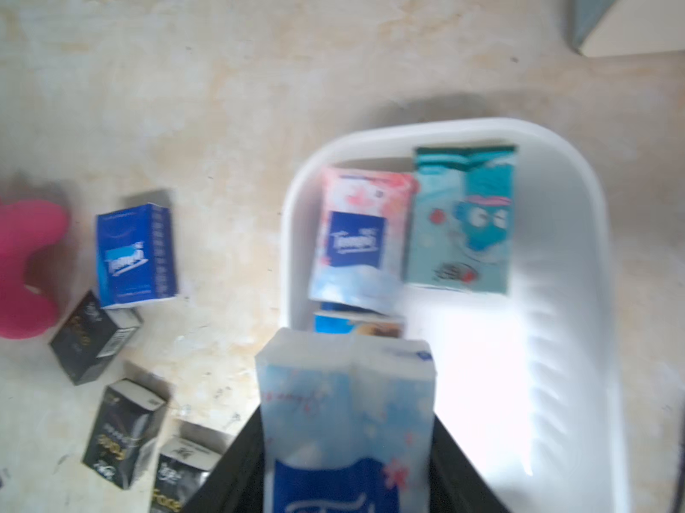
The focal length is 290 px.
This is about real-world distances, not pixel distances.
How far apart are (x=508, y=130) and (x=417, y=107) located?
9.1cm

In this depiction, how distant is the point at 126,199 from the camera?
0.851 ft

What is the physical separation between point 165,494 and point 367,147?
0.887 ft

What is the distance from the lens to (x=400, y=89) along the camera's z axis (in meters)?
0.23

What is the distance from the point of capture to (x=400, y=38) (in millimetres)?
228

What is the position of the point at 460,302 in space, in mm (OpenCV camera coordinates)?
(83, 30, 209)

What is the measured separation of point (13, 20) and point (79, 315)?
1.066 ft

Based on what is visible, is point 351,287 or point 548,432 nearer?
point 351,287

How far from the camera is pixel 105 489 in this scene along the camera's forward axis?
24.5cm

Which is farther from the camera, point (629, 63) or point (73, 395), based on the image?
point (73, 395)

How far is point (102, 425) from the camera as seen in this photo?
22.4 centimetres

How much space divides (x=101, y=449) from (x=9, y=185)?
26.8 centimetres

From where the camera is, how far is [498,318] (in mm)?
206

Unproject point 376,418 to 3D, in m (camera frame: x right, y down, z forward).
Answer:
(0.008, 0.035, 0.068)

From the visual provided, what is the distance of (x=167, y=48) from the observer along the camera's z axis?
0.26 m

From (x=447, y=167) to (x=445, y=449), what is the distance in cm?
12.6

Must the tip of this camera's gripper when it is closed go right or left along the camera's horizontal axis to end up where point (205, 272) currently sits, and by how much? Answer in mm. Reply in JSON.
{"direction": "left", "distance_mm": 115}

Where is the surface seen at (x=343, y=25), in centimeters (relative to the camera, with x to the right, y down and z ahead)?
(0.1, -17.9, 23.6)

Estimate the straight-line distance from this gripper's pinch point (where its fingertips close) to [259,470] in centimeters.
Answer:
3.0

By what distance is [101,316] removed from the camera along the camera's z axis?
229 mm

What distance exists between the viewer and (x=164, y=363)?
0.24m

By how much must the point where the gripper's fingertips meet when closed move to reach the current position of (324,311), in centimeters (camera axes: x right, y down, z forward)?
(-0.7, -2.0, 7.1)

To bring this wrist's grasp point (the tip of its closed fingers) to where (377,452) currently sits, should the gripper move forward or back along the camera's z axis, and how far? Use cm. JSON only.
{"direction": "back", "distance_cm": 2.8}

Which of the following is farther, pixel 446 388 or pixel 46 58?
pixel 46 58

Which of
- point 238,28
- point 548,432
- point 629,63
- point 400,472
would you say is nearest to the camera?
point 400,472

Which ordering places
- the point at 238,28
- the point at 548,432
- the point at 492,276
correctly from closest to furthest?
the point at 492,276
the point at 548,432
the point at 238,28

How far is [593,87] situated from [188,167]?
318 mm
